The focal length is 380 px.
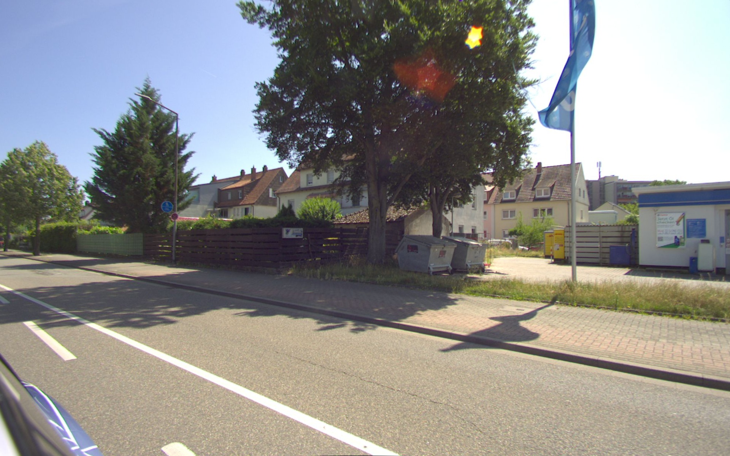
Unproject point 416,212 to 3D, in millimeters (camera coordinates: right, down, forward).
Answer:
(3457, -845, 22816)

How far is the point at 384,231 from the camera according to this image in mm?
17030

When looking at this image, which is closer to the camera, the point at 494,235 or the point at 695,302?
the point at 695,302

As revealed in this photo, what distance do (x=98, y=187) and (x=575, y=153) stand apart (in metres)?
23.9

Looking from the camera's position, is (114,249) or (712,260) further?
(114,249)

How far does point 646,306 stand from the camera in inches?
297

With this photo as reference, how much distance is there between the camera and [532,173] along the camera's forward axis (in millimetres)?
18756

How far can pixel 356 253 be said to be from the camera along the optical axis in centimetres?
1870

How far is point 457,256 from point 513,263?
1027cm

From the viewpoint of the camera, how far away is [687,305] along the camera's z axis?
282 inches

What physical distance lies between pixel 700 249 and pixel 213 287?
73.2ft

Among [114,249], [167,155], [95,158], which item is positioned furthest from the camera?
[114,249]

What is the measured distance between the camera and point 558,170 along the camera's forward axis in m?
52.8

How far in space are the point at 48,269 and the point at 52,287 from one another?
975cm

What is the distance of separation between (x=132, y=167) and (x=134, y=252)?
236 inches

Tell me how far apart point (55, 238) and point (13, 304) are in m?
33.8

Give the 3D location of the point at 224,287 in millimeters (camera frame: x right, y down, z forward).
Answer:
(-4080, 1771, 11448)

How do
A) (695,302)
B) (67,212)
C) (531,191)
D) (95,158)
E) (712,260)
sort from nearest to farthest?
(695,302) < (712,260) < (95,158) < (67,212) < (531,191)

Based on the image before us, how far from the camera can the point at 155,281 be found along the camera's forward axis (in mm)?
13269

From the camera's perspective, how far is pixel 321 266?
15394 millimetres

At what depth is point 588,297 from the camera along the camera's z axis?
8.30 meters

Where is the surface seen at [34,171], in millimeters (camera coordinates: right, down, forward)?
(-24839, -4113, 28997)

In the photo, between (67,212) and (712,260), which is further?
(67,212)
